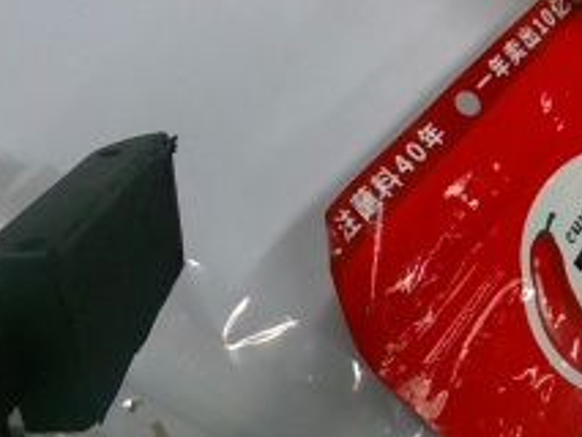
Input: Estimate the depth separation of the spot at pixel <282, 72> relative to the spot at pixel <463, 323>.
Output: by 47 mm
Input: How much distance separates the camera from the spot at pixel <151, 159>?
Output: Depth: 97 mm.
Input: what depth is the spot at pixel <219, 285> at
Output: Maybe 164 mm.
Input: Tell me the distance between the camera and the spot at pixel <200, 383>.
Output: Around 145 mm.
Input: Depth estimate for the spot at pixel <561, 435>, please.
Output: About 142 mm.
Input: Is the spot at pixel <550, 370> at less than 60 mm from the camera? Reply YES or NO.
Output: NO
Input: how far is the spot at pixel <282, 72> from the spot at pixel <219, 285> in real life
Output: It comes to 75 mm.
